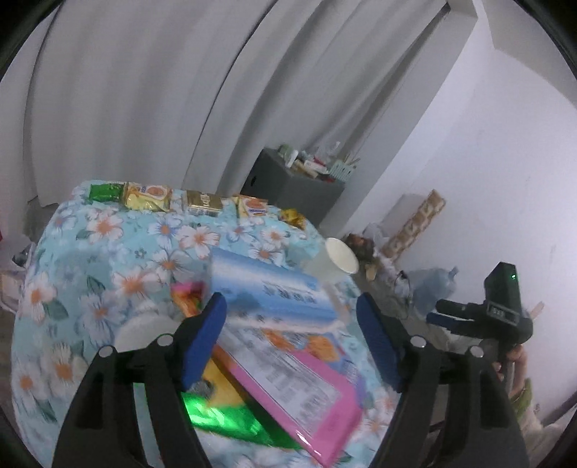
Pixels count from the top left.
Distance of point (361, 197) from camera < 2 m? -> Yes
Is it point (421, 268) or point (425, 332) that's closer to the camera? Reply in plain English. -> That's point (425, 332).
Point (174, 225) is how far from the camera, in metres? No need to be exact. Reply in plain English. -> Estimated at 0.3 m.
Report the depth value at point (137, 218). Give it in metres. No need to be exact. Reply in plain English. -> The camera is 0.3 m from point (137, 218).
